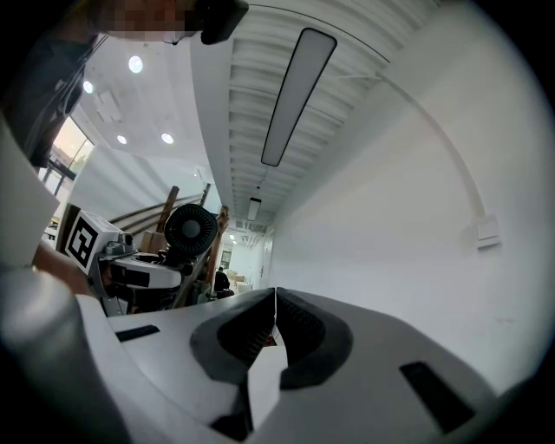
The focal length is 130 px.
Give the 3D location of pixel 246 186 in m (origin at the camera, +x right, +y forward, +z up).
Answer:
(-0.595, 2.346, 0.696)

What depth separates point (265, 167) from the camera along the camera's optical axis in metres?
1.813

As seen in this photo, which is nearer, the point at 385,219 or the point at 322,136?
the point at 385,219

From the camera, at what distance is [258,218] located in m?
3.616

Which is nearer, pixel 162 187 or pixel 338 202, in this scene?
pixel 338 202

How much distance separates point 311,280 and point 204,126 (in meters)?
1.787

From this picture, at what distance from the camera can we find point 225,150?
138.8 centimetres

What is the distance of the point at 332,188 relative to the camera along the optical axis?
1.071 metres

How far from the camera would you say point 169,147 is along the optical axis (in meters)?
2.268

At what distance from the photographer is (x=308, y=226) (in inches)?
55.23

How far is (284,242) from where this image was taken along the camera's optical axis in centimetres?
209.0

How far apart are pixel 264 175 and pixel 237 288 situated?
164.43 inches

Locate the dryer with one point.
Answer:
[191, 229]

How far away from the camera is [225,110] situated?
964 millimetres

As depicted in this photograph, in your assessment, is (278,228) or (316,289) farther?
(278,228)

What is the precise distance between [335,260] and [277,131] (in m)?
1.072

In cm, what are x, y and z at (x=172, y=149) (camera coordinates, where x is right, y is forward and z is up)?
(-251.7, 233.3, 176.6)

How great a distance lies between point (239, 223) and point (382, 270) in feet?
13.621
